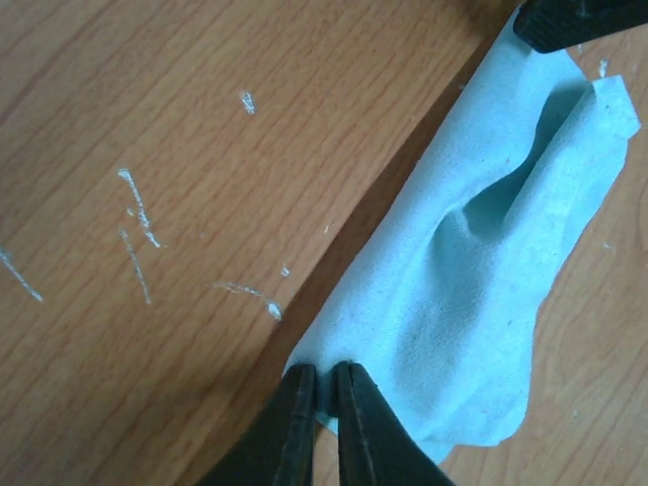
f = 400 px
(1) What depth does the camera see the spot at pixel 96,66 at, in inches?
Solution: 4 inches.
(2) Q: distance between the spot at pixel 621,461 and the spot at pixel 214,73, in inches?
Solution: 6 inches.
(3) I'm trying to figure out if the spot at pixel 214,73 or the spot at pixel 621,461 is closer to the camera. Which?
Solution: The spot at pixel 214,73.
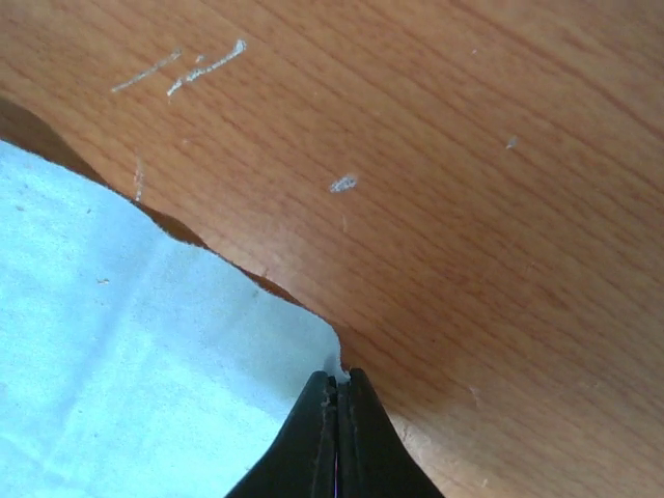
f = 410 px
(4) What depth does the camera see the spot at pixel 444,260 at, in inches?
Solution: 3 inches.
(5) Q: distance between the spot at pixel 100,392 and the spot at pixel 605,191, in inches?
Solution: 5 inches.
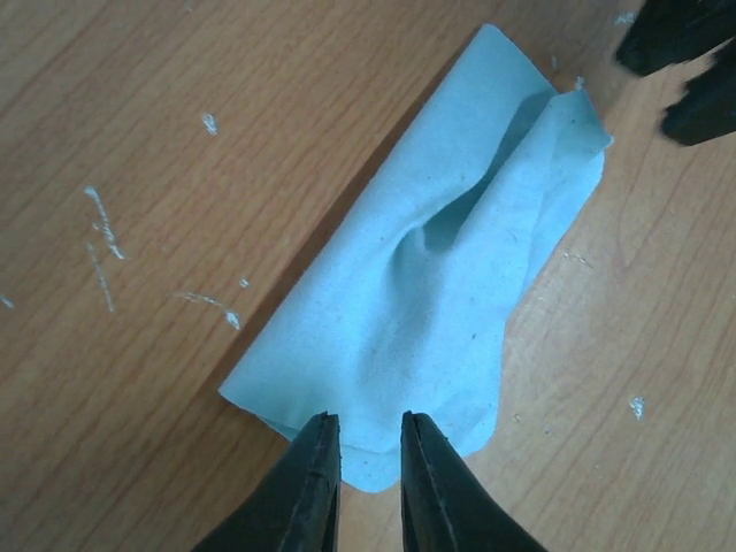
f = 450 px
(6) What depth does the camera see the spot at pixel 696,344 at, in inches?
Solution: 6 inches.
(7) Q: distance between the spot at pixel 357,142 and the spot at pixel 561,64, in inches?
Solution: 3 inches.
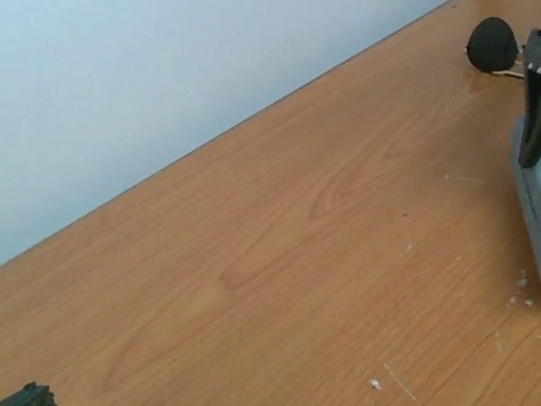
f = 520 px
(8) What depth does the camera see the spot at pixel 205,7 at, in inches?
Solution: 22 inches.
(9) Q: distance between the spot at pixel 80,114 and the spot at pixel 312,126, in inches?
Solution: 9 inches.
